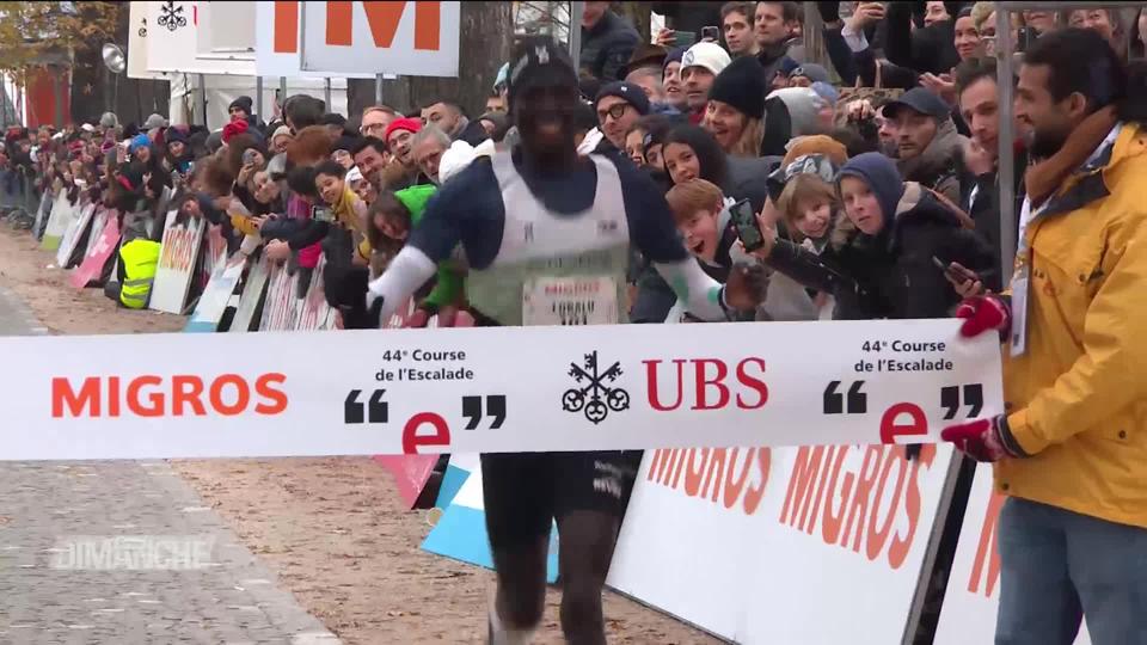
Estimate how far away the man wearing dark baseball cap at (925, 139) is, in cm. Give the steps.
Opposite edges: (901, 93), (961, 206)
Physical span: about 43.9 cm
Apparent span = sqrt((961 - 901)^2 + (206 - 93)^2) = 128 px
Focal length: about 3820 px
Depth = focal length * physical span / apparent span = 3820 * 43.9 / 128 = 1310.1 cm
